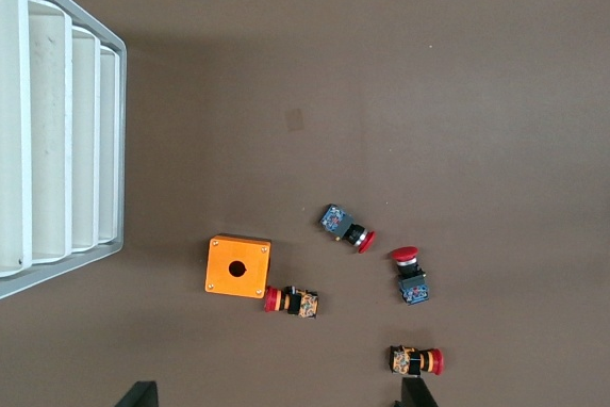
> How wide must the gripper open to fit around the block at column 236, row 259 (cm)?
7.9
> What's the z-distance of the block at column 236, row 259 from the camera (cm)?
53.8
